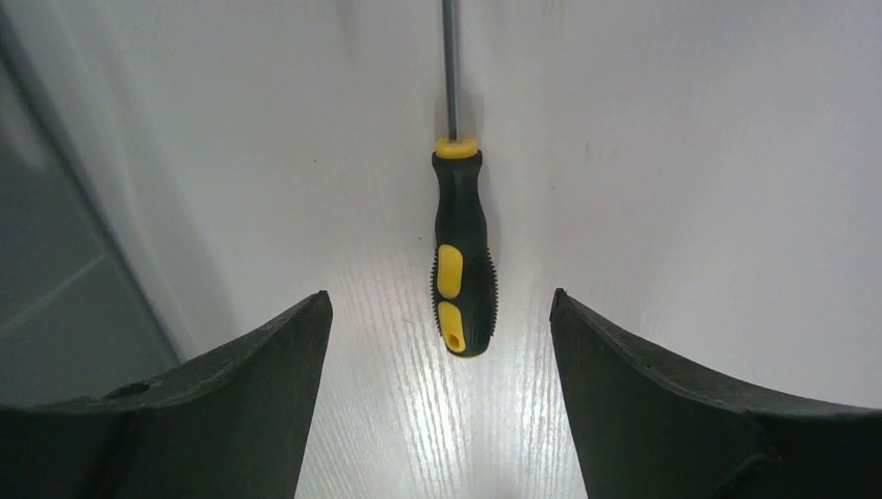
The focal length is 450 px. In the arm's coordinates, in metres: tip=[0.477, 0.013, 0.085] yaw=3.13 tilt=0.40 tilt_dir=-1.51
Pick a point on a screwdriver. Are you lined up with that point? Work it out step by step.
Screwdriver: pixel (463, 270)
Where the gripper would land: (444, 240)
Gap right in the picture ≈ 0.008 m
Gap up in the picture ≈ -0.013 m
Picture right, in the arm's axes = (cos(yaw), sin(yaw)) = (cos(3.13), sin(3.13)) = (-1.000, 0.012)
Picture up, in the arm's axes = (-sin(yaw), cos(yaw)) = (-0.012, -1.000)
Move = gap right × picture right + gap up × picture up = 0.008 × (-1.000, 0.012) + (-0.013) × (-0.012, -1.000) = (-0.008, 0.013) m
Goal = tip + move = (0.477, 0.013) + (-0.008, 0.013) = (0.469, 0.026) m
Distance to move = √((-0.008)² + 0.013²) = 0.015 m
Lined up (within 0.02 m)? 0.015 < 0.02, so yes
